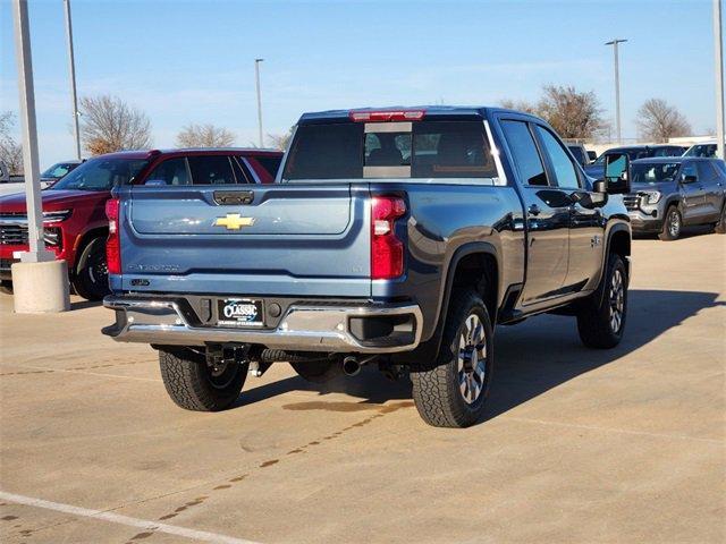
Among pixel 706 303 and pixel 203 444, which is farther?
pixel 706 303

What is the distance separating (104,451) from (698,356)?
4.96m

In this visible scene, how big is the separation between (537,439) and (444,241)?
1268mm

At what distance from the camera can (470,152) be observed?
7855 millimetres

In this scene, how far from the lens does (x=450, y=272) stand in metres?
6.60

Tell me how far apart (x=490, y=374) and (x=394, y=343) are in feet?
4.33

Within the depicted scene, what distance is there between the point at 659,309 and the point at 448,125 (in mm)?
5115

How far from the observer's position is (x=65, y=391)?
331 inches

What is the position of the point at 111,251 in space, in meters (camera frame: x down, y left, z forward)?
(-0.13, 1.52, 6.85)

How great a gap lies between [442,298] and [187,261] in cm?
148

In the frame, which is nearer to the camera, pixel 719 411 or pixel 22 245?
pixel 719 411

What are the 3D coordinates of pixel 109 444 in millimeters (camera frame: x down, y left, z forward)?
(1029, 1509, 6746)

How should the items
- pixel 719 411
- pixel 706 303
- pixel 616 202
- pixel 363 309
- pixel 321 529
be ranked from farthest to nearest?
pixel 706 303
pixel 616 202
pixel 719 411
pixel 363 309
pixel 321 529

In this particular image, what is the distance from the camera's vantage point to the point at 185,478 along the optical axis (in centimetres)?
592

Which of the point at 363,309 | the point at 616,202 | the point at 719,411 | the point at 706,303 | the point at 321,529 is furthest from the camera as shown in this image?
the point at 706,303

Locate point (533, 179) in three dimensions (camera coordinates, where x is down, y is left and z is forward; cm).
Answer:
(-67, -124, 826)

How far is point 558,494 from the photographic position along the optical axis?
5.46m

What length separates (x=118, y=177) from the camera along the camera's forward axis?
48.0ft

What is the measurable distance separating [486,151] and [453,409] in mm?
2036

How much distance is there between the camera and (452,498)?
214 inches

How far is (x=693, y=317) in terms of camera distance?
37.5ft

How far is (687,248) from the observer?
2050 centimetres
